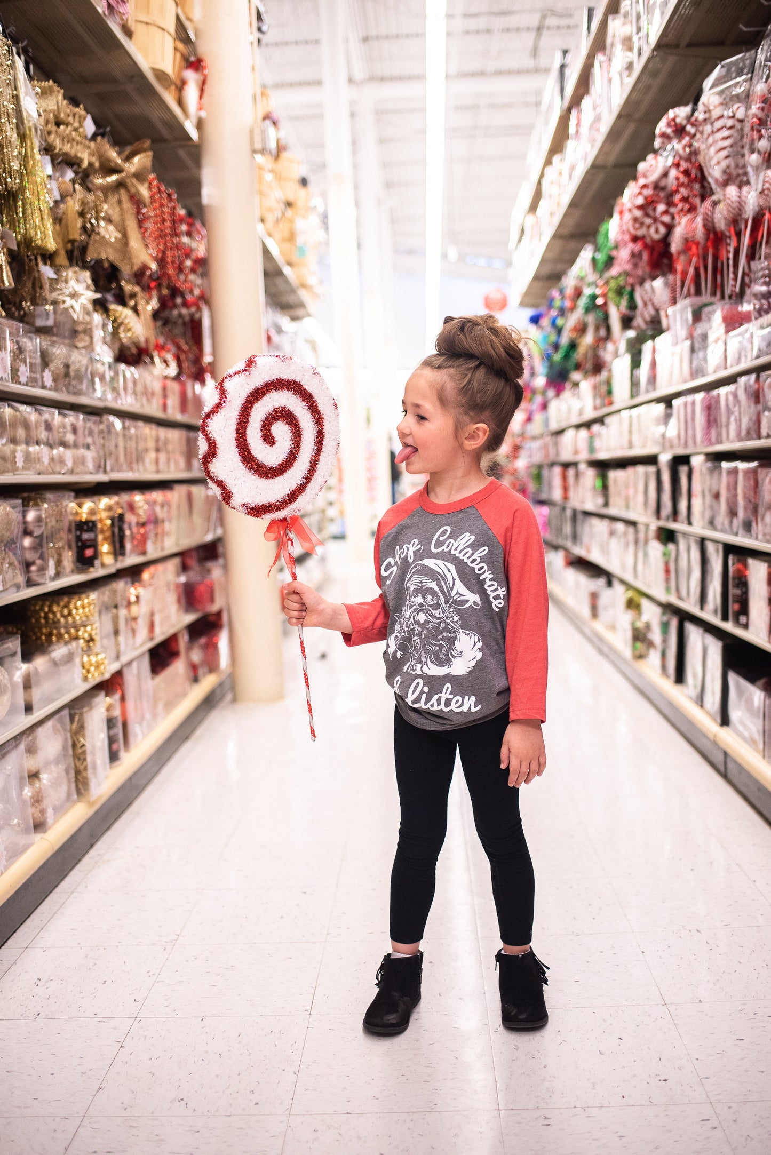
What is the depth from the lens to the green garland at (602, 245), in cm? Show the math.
Opposite edges: (608, 220), (600, 277)
Actual size parallel to the image plane ~ 30.1 cm
Size in the image = sqrt((608 - 600)**2 + (277 - 220)**2) = 58 px
Focal length ~ 840 px
Distance from the camera = focal length * actual size / size in the image = 840 * 30.1 / 58 = 435.9 cm
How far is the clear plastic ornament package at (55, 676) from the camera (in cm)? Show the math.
Opposite edges: (44, 644), (44, 707)
Actual size parallel to the image plane ~ 17.5 cm
Size in the image = 707 - 644 = 63 px
Distance from the camera = focal length * actual size / size in the image = 840 * 17.5 / 63 = 233.3 cm
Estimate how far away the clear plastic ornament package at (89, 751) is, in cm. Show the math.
Opposite edges: (86, 692), (93, 798)
Actual size parallel to the image plane ~ 31.7 cm
Size in the image = sqrt((93 - 86)**2 + (798 - 692)**2) = 106 px
Distance from the camera = focal length * actual size / size in the image = 840 * 31.7 / 106 = 251.2 cm
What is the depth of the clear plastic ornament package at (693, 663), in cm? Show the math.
Opposite edges: (694, 624), (693, 700)
Actual size parallel to the image plane ~ 29.8 cm
Size in the image = sqrt((694 - 693)**2 + (700 - 624)**2) = 76 px
Distance from the camera = focal length * actual size / size in the image = 840 * 29.8 / 76 = 329.4 cm
